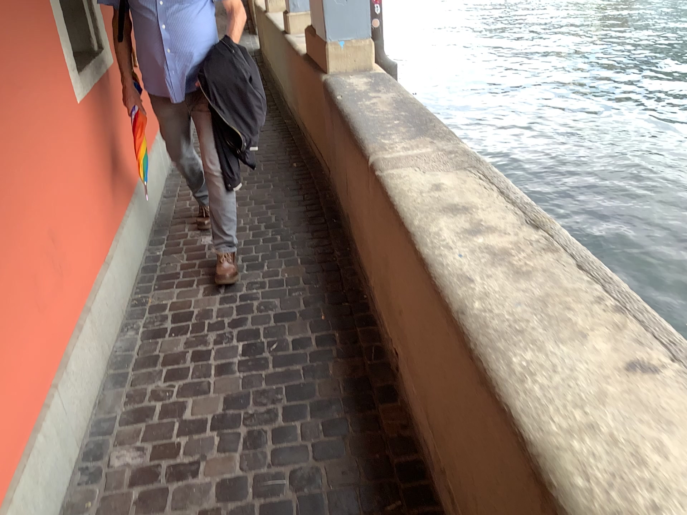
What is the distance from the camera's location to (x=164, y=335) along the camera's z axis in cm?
239

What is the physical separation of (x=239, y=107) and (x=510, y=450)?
2.00 meters

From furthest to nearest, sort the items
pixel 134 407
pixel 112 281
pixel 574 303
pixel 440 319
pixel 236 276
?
pixel 236 276, pixel 112 281, pixel 134 407, pixel 440 319, pixel 574 303

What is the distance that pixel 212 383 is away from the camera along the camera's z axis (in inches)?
82.2

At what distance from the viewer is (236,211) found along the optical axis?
2891 mm

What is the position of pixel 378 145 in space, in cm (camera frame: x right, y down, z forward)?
(16, -46, 230)

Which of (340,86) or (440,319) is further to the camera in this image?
(340,86)

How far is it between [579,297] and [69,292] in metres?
1.61

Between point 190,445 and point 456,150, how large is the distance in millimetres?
1418

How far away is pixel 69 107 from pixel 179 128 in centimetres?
71

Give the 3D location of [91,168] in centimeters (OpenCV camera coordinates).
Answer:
(-102, -37, 236)

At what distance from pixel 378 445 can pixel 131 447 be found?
0.79m

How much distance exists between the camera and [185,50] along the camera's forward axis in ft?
8.12

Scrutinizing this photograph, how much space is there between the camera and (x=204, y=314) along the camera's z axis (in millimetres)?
2500

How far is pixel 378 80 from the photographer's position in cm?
330

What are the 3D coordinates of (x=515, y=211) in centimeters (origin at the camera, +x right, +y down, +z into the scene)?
(52, -14, 168)

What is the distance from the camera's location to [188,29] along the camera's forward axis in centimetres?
245

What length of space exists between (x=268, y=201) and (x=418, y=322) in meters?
2.14

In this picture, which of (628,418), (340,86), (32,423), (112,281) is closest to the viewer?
(628,418)

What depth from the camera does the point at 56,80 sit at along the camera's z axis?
207cm

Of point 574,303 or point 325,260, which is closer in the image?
point 574,303

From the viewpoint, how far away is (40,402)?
1620 mm
